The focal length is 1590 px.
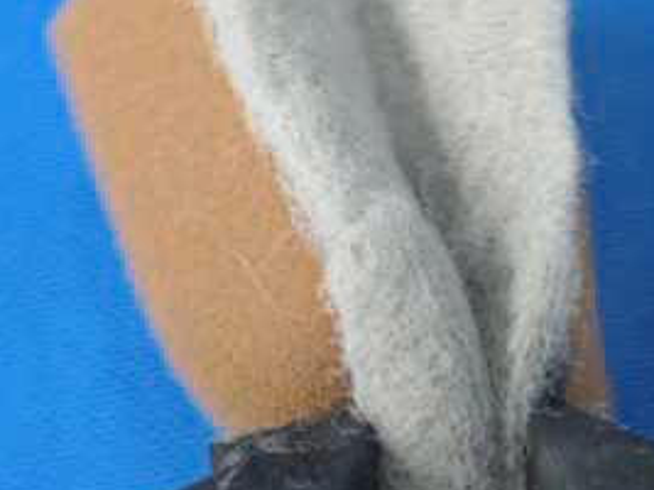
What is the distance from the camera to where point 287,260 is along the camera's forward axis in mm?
161

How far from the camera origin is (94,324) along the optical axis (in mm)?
202

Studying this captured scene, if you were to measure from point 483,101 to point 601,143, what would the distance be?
4.0 centimetres

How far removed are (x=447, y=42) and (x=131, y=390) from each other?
61mm

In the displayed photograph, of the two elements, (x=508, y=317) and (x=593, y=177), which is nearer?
(x=508, y=317)

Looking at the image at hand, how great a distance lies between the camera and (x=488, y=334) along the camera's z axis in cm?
15.7

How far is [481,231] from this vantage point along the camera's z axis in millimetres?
162

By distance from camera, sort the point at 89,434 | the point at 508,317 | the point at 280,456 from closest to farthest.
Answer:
the point at 280,456
the point at 508,317
the point at 89,434

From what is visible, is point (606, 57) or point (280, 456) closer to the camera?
point (280, 456)

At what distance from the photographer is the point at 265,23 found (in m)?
0.165

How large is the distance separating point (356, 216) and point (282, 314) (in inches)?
0.52

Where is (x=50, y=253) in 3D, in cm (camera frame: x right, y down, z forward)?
(-3.5, 0.1, 20.5)

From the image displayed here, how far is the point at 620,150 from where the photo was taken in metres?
0.201

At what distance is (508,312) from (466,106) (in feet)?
0.076

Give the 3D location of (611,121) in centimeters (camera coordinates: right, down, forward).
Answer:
(3.6, -1.6, 20.3)

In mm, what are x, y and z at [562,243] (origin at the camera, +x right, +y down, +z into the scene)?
(23, 0, 158)

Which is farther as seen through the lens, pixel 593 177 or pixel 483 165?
pixel 593 177

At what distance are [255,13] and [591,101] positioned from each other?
56 millimetres

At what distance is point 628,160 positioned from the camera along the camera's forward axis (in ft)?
0.660

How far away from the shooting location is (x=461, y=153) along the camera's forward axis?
0.542 feet

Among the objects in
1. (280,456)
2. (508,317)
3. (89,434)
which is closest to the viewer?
(280,456)

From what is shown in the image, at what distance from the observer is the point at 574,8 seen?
8.19 inches

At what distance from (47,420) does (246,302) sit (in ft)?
0.148
